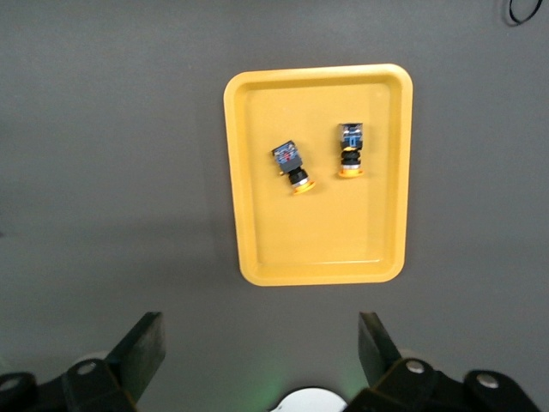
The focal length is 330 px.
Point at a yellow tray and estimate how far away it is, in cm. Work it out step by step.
Pixel: (338, 232)
Edges: (317, 68), (326, 283)
Span in pixels = √((326 − 317)² + (283 − 68)²) = 215 px
True span ≈ 33.2 cm
Distance = focal length × true span / span in pixels = 330 × 33.2 / 215 = 51.0 cm
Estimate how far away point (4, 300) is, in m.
0.61
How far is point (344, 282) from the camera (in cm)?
55.0
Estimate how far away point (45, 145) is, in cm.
52.9
